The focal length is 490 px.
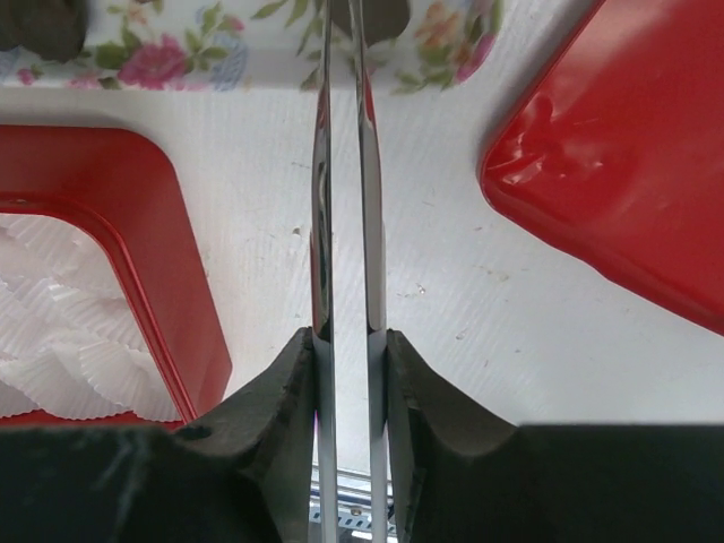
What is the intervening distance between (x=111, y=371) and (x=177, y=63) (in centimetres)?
19.0

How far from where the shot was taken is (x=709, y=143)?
0.191 meters

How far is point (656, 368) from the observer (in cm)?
28.5

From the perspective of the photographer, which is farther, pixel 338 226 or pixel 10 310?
pixel 10 310

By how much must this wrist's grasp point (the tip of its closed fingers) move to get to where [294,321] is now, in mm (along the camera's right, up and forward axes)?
(-36, -10, 134)

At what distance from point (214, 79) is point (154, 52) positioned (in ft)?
0.076

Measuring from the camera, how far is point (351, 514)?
42.9cm

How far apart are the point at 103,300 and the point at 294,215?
4.63 inches

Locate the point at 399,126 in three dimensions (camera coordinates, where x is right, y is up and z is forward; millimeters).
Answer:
(15, 59, 197)

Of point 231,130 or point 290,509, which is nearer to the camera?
point 290,509

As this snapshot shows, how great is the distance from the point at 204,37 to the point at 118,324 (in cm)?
15.6

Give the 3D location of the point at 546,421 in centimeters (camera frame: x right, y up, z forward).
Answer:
(12.6, -10.2, 33.1)

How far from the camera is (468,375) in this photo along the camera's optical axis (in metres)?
0.304

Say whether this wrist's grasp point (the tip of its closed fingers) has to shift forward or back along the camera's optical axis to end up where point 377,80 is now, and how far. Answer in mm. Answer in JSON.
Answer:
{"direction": "forward", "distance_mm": 34}

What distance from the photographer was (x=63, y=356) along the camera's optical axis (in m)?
0.283

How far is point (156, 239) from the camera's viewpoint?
205 millimetres

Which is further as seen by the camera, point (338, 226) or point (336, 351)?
point (336, 351)

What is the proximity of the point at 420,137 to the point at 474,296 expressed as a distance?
97 millimetres

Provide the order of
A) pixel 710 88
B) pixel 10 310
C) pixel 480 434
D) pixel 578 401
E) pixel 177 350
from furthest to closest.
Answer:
1. pixel 578 401
2. pixel 10 310
3. pixel 177 350
4. pixel 710 88
5. pixel 480 434

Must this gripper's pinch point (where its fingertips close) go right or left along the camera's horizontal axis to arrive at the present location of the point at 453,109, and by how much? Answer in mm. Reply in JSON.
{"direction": "right", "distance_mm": 38}

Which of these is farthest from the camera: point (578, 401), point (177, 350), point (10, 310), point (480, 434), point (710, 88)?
point (578, 401)

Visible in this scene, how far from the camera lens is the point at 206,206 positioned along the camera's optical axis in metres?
0.232

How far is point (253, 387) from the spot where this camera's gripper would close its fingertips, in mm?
57

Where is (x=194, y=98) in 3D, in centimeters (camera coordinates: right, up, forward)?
(-6.8, 6.9, 19.5)

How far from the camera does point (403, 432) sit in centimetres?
8.4

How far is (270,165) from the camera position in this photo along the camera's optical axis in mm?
215

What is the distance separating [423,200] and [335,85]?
6.4 cm
